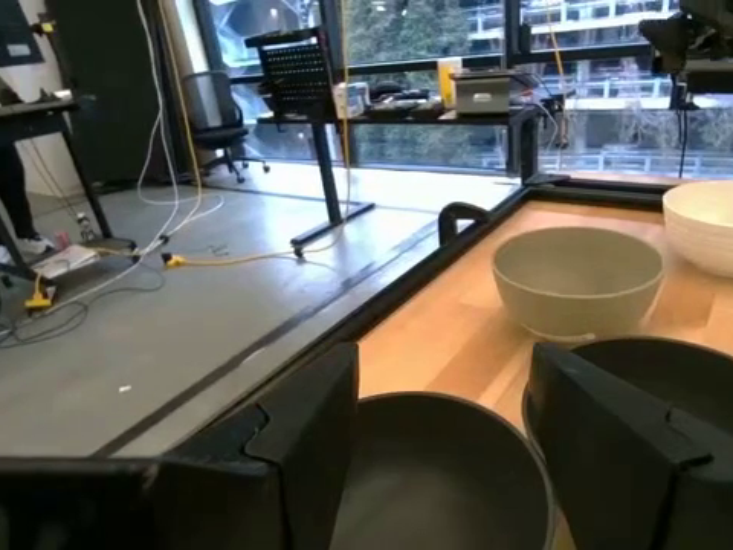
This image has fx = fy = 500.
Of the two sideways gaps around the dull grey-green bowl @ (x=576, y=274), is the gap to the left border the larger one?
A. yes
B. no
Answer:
A
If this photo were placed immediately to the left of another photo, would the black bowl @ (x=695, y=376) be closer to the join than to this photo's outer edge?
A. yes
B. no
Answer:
A
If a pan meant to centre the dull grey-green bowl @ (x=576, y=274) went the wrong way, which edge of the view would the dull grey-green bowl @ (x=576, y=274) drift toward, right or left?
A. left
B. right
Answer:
B
